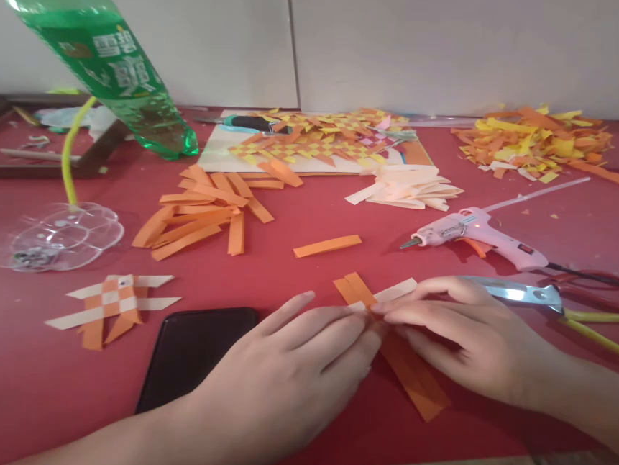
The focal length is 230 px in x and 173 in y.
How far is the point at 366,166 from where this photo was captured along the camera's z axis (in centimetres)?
31.4

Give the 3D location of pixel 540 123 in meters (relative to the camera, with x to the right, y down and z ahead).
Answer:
(0.369, -0.232, 0.324)

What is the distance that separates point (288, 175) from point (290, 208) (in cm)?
6.5

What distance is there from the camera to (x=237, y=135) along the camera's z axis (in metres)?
0.362

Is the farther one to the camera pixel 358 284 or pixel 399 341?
pixel 358 284

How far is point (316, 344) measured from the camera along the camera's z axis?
0.482 feet

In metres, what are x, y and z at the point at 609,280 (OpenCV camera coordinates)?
(0.320, 0.068, 0.210)

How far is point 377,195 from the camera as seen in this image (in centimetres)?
28.1

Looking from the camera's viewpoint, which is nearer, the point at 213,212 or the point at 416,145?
the point at 213,212

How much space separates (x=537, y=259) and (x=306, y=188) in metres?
0.277

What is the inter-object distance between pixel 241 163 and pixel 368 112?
25.9cm

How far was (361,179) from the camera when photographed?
0.307m

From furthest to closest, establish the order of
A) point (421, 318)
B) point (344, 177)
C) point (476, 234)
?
point (344, 177) > point (476, 234) > point (421, 318)

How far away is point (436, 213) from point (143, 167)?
40.2 centimetres

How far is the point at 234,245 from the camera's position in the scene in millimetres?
250

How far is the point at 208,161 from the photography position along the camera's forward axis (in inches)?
13.18

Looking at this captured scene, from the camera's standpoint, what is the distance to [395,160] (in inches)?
12.92

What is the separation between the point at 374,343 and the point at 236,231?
19.3cm

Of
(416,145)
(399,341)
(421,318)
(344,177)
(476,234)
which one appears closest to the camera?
(421,318)

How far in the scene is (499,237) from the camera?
22.5 centimetres

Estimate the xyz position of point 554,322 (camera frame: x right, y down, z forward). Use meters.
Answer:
(0.232, 0.112, 0.192)

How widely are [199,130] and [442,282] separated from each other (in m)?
0.455

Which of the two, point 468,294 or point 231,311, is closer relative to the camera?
point 468,294
